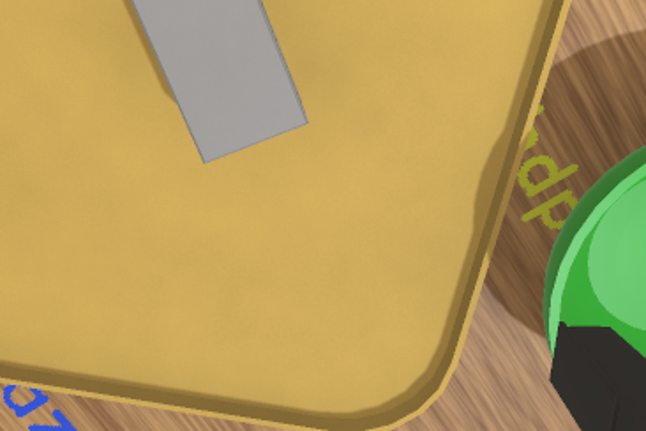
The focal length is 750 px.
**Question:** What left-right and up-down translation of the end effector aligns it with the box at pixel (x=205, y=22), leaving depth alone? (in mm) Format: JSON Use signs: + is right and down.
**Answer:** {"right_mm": -7, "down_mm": -36}

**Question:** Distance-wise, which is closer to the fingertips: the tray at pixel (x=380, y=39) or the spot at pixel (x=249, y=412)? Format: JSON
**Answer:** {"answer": "tray"}

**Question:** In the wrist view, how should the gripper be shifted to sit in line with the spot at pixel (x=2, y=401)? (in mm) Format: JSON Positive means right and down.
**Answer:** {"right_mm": -85, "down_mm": 113}

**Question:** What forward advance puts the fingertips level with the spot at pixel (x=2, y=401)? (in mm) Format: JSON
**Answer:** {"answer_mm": 128}

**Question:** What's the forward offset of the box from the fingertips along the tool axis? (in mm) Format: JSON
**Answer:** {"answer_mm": 98}

